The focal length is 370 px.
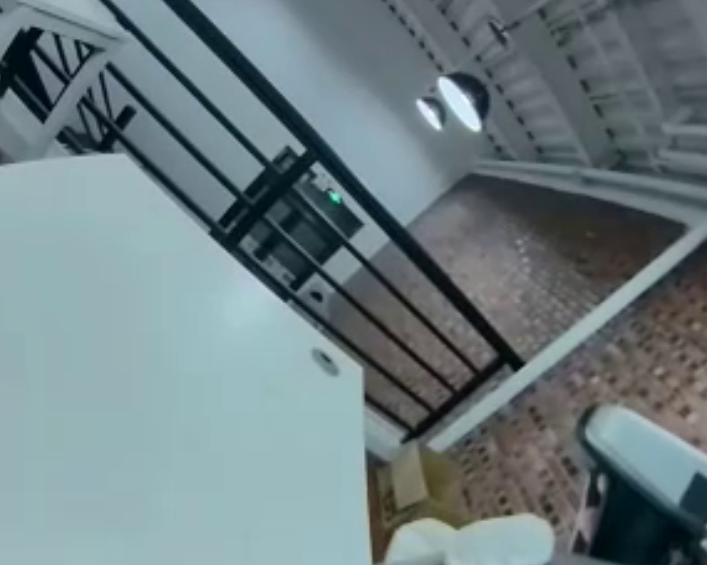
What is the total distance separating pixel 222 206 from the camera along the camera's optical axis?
5.732 meters

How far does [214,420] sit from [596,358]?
1.771 m

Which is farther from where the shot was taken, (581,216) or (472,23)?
(472,23)

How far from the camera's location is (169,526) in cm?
24.3

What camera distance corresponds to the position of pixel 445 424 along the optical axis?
198.0 centimetres

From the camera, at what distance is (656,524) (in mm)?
105

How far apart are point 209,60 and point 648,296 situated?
550.0cm

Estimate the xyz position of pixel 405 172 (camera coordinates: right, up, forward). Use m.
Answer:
(0.761, 1.755, 5.956)

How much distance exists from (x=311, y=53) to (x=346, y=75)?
59.0cm

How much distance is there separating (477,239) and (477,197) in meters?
1.340

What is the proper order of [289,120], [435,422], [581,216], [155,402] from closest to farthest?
[155,402]
[289,120]
[435,422]
[581,216]

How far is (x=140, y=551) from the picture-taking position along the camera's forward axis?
21.3cm

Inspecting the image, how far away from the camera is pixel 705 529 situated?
0.087 meters

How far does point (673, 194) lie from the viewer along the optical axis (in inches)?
76.29

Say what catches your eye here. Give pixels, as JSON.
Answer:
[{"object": "tissue", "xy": [492, 558]}]

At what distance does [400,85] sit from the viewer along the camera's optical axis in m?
5.530

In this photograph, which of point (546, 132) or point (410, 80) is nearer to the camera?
point (546, 132)

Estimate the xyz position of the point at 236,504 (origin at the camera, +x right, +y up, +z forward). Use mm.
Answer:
(-113, -186, 298)
